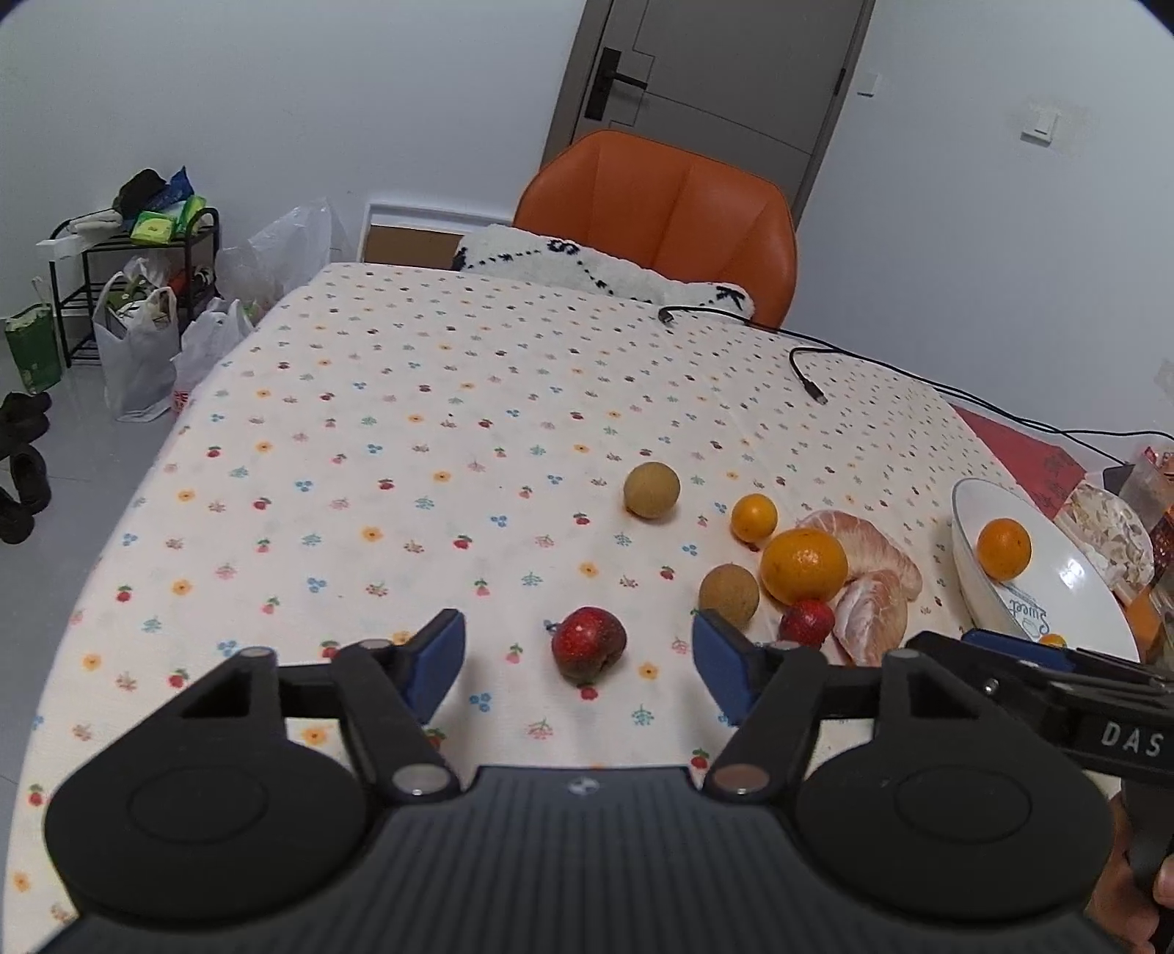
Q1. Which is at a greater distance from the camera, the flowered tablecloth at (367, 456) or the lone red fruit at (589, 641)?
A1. The flowered tablecloth.

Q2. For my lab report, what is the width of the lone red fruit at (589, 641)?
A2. 2.6 centimeters.

